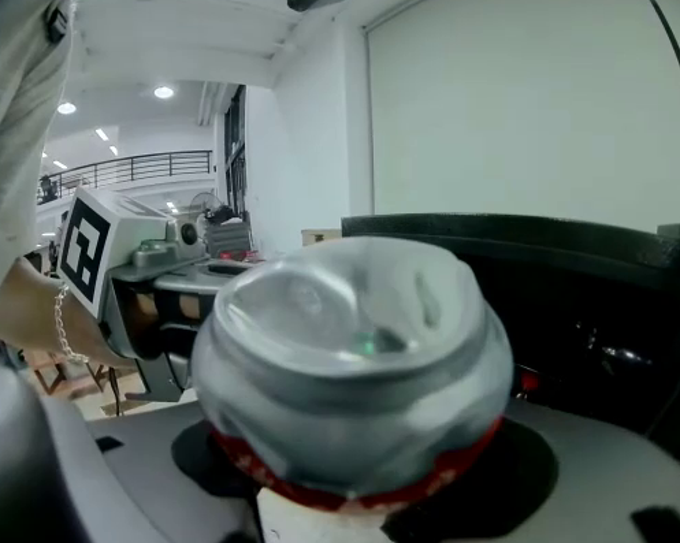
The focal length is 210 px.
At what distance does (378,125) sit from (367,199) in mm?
502

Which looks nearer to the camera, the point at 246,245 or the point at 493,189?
the point at 493,189

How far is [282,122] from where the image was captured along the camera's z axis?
1.810m

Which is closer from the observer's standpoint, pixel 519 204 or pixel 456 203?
pixel 519 204

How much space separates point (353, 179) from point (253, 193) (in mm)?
2083

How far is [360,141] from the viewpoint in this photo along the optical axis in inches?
48.83

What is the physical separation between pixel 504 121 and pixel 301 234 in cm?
163.1

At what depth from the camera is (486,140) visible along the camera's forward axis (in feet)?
2.471

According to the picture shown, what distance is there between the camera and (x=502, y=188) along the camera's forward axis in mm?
757

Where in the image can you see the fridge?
(625, 322)

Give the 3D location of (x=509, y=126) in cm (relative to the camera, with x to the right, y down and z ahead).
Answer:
(73.1, -66.2, 65.2)

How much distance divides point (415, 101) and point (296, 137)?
107.6 cm

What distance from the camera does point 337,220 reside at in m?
1.443

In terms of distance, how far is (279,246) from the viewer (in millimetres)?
2362

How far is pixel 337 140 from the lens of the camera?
1.275 m

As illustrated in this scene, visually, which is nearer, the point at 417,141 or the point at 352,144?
the point at 417,141

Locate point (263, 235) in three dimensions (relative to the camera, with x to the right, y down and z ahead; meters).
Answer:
(-1.044, -0.490, 2.757)

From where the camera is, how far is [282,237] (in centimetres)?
225.6
